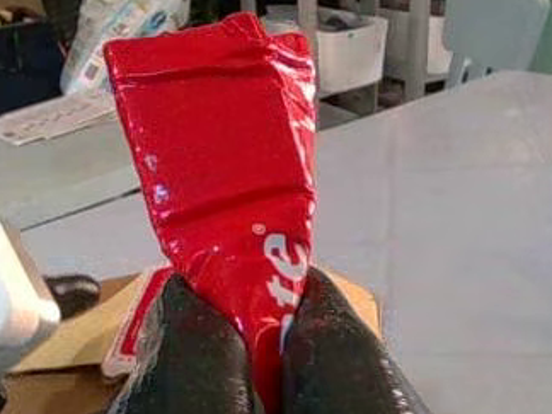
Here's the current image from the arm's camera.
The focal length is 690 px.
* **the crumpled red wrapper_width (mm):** 21
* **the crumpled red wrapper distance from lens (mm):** 93
